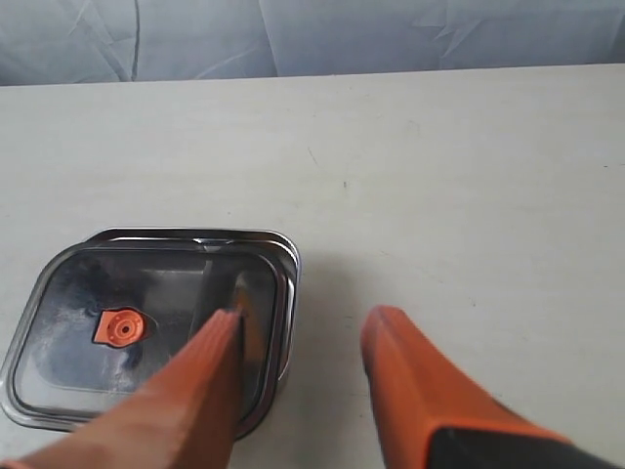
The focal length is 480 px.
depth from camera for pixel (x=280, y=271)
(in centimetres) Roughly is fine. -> I'd estimate 42 cm.
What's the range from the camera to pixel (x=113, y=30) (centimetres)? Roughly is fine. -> Around 71 cm.
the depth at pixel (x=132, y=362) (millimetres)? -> It's 383 mm away.
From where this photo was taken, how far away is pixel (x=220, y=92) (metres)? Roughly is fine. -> That's 0.64 m.
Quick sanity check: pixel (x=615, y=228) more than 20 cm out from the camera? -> yes
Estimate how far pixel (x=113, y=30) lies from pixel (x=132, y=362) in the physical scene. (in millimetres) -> Looks like 529 mm.
